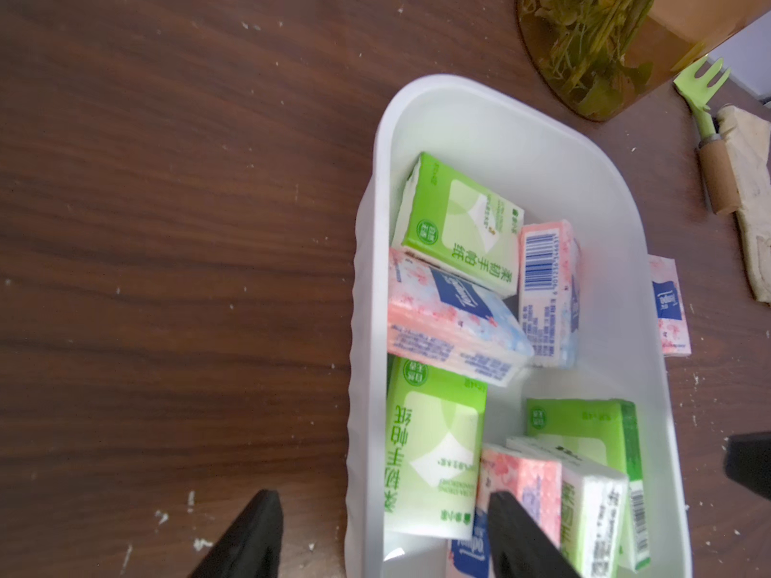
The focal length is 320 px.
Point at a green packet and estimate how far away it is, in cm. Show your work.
Pixel: (458, 225)
Endpoints: (403, 196), (518, 250)
Span in the image = sqrt((518 - 403)^2 + (250 - 196)^2) = 127 px
Actual span ≈ 7.4 cm
Depth = focal length * actual span / span in the image = 320 * 7.4 / 127 = 18.6 cm
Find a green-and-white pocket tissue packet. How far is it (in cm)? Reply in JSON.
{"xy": [435, 404], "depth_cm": 15.2}
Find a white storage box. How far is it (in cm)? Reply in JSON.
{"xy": [522, 153], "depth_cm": 17.8}
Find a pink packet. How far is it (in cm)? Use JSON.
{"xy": [667, 290], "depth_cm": 26.0}
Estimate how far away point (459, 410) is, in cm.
15.7
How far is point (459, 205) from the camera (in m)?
0.178
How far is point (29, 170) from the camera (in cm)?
12.9
